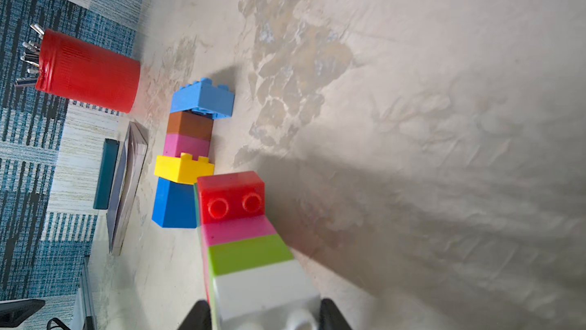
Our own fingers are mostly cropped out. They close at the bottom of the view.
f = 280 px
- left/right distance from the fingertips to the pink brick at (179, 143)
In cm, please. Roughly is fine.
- 8 cm left
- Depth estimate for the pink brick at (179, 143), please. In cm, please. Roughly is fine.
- 24 cm
